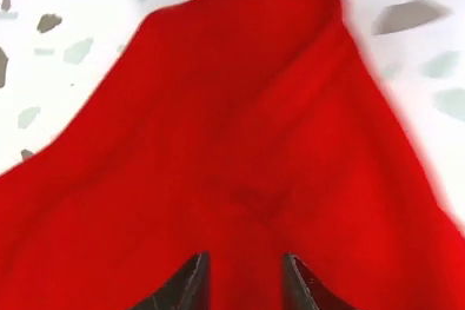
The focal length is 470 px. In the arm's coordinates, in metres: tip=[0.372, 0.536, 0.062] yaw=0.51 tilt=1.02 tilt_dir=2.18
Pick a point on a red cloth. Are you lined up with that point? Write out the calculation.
Red cloth: pixel (240, 137)
Where the gripper would land if lowered straight down: (259, 267)
Error right in the image ≈ -0.007 m
Error up in the image ≈ 0.053 m
Image right, in the arm's axes = (cos(yaw), sin(yaw)) = (cos(0.51), sin(0.51)) = (0.873, 0.488)
Image up, in the arm's axes = (-sin(yaw), cos(yaw)) = (-0.488, 0.873)
Move = error right × image right + error up × image up = -0.007 × (0.873, 0.488) + 0.053 × (-0.488, 0.873) = (-0.032, 0.043) m
Goal = tip + move = (0.372, 0.536) + (-0.032, 0.043) = (0.340, 0.579) m
Length of the move = √((-0.032)² + 0.043²) = 0.054 m
Lined up (within 0.02 m)? 0.054 ≥ 0.02, so no
